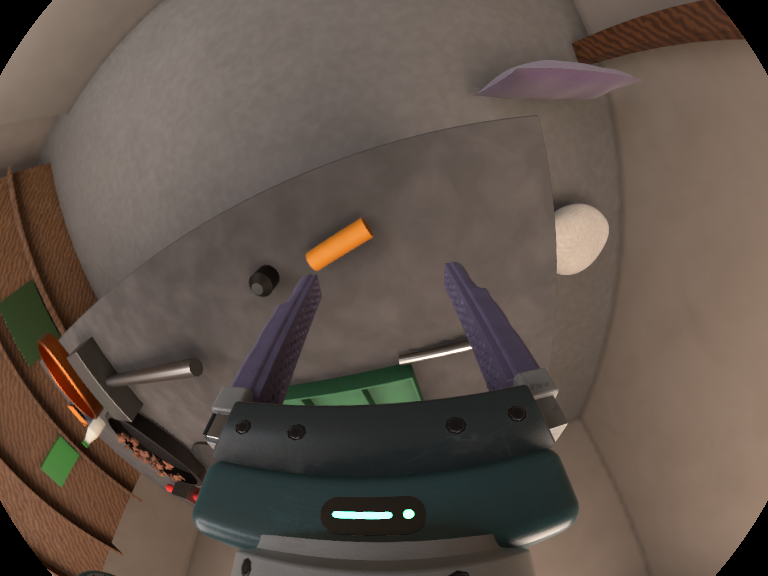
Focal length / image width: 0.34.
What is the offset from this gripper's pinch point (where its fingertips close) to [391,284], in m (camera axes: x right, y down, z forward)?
(0.009, 0.002, 0.090)

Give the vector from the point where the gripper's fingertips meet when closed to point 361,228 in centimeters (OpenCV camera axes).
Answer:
(-1.7, -4.4, 4.5)

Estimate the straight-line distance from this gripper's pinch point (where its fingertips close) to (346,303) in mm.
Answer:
108

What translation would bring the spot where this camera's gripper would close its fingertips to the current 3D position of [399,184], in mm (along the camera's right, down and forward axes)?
(15, -83, 47)

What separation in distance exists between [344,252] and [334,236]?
0.02 metres

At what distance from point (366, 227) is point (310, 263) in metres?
0.06

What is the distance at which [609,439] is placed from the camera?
124.6cm

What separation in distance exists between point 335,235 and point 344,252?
17mm

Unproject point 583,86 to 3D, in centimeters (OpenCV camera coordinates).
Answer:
(57.1, -57.7, 44.3)

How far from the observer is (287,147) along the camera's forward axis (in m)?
0.86

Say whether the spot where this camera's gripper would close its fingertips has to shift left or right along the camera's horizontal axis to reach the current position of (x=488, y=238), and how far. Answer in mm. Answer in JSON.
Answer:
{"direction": "right", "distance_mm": 101}

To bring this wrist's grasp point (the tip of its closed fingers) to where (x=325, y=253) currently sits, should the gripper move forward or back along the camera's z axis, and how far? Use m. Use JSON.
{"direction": "forward", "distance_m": 0.054}

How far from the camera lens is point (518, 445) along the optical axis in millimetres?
45

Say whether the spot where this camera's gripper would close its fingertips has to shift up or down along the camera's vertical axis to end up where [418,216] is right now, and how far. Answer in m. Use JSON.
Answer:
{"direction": "up", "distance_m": 0.058}

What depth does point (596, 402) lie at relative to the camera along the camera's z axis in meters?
1.47

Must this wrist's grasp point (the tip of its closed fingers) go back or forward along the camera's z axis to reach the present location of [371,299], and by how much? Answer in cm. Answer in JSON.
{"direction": "forward", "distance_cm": 9.7}

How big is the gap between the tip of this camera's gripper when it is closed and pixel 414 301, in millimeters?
106

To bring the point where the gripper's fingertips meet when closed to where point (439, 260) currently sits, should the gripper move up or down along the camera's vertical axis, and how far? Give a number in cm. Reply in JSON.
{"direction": "up", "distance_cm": 2.1}

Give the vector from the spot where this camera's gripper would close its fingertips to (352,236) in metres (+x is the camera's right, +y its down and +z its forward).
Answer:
(-0.025, -0.038, 0.048)

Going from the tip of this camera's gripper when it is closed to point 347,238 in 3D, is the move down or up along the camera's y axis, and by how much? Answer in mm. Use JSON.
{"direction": "up", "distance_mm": 36}
